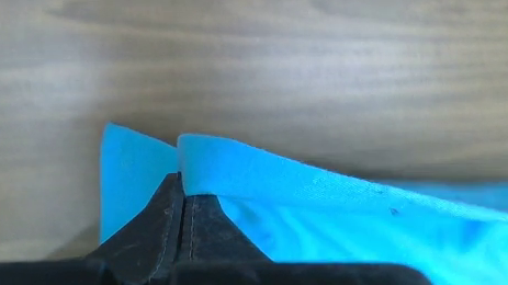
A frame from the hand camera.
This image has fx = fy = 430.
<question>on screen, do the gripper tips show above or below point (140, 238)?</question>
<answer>The gripper tips appear above point (140, 238) in the picture.</answer>
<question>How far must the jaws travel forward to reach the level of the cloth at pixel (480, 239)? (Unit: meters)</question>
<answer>Close to 0.024 m.</answer>
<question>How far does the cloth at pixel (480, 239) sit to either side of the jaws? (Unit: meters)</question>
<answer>0.162 m right, more or less.</answer>
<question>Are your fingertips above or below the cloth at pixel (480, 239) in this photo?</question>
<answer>In the photo, the fingertips are above the cloth at pixel (480, 239).</answer>
